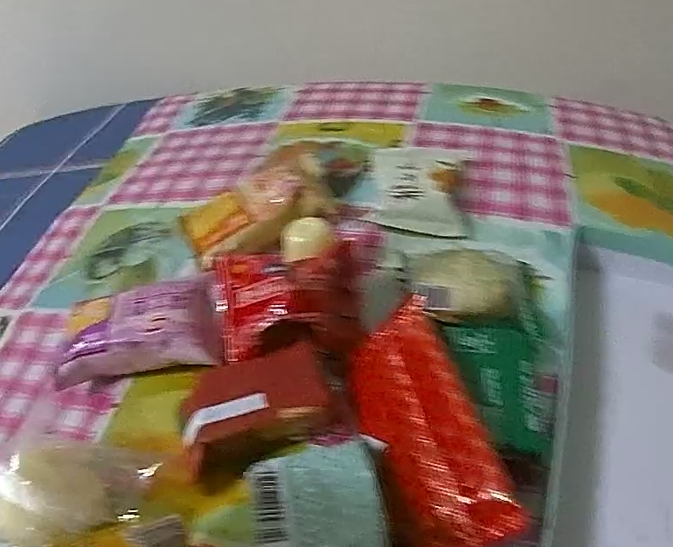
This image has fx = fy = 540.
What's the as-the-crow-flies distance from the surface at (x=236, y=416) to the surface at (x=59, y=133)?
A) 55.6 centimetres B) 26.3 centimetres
A
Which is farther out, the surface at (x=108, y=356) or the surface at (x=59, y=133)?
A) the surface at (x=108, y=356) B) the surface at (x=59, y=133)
B
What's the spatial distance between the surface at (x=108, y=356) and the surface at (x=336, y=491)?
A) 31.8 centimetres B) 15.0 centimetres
B
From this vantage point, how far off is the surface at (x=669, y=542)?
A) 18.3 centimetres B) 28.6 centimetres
A
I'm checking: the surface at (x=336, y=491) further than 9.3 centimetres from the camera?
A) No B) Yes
B
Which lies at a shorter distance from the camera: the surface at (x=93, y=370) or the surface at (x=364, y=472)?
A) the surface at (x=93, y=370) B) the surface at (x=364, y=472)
B
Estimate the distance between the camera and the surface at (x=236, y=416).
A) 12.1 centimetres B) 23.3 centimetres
B
